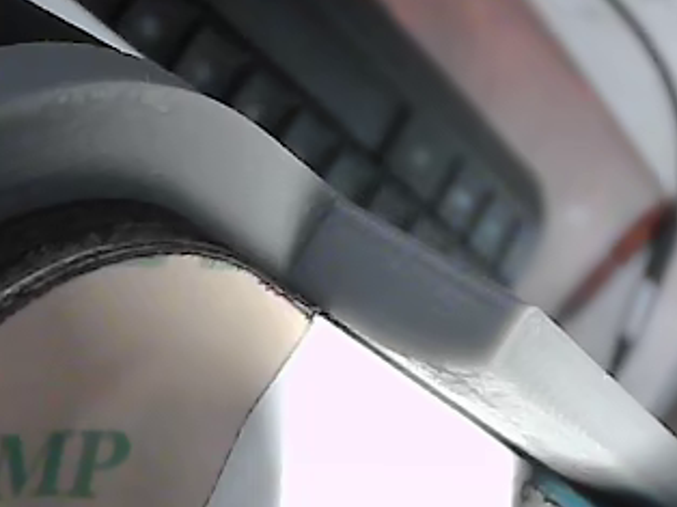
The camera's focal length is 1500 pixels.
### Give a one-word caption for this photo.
Close-up

### Estimate depth: the grey fixture at (128, 124). (Unit: millimeters) Tell me briefly.
Depth: 108 mm.

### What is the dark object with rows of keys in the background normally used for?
It is normally used for typing.

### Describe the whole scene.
A curved grey piece runs across the view close to the camera, with a beige surface bearing green letters and a bright white area below it. Behind it, out of focus, are rows of dark keys, a pinkish surface and a thin red and black object.

